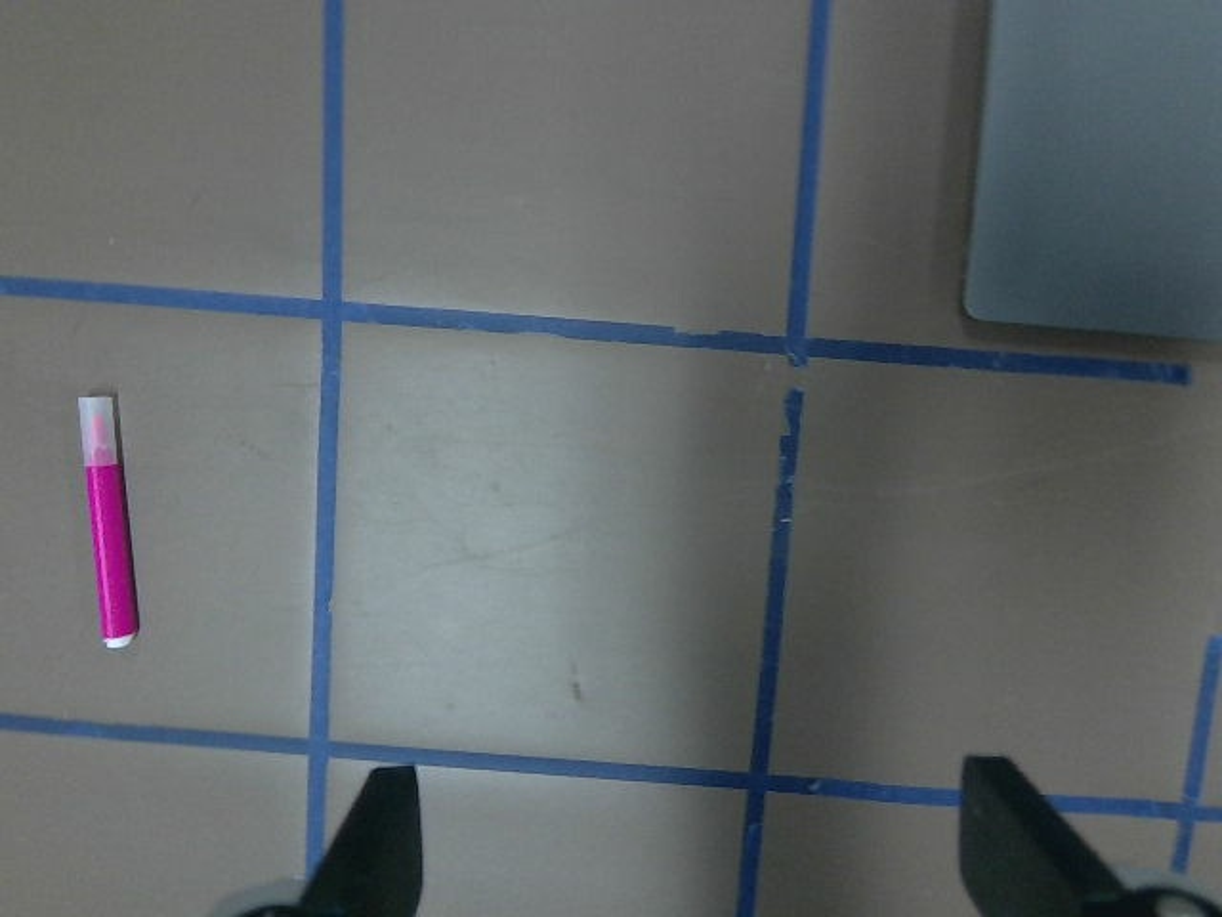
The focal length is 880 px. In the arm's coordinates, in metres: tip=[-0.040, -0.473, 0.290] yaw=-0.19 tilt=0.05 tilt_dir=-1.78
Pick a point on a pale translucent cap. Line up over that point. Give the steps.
Pale translucent cap: at (100, 444)
Where the gripper would land: (641, 485)
Error right in the image ≈ -0.274 m
Error up in the image ≈ 0.024 m
Image right, in the arm's axes = (cos(yaw), sin(yaw)) = (cos(-0.19), sin(-0.19)) = (0.982, -0.189)
Image up, in the arm's axes = (-sin(yaw), cos(yaw)) = (0.189, 0.982)
Move = error right × image right + error up × image up = -0.274 × (0.982, -0.189) + 0.024 × (0.189, 0.982) = (-0.265, 0.075) m
Target = tip + move = (-0.040, -0.473) + (-0.265, 0.075) = (-0.305, -0.398) m
Distance to move = √((-0.265)² + 0.075²) = 0.275 m
Already lined up (within 0.02 m)? 0.275 ≥ 0.02, so no
